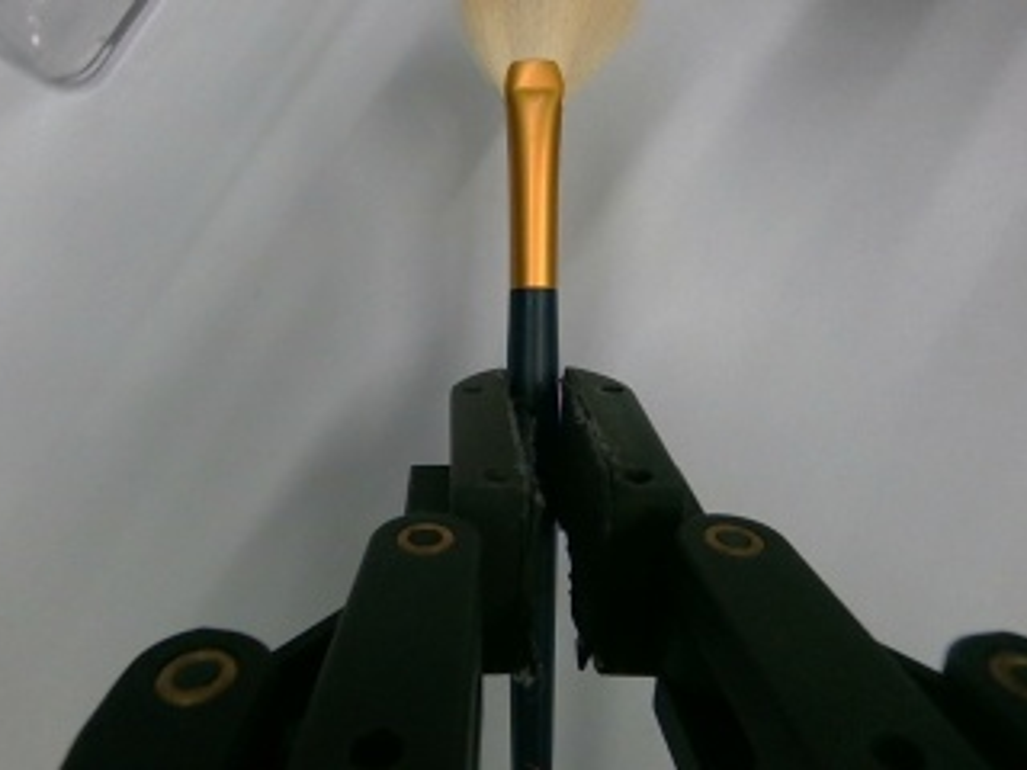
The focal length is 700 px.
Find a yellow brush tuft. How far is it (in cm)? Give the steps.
Position in the image: (563, 40)
Edges: (473, 46), (614, 46)
Size in the image = 614 - 473 = 141 px
Actual size ~ 2.0 cm
Depth = focal length * actual size / size in the image = 700 * 2.0 / 141 = 9.9 cm
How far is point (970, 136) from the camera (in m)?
0.14
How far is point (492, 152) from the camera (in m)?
0.14
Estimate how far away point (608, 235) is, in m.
0.14
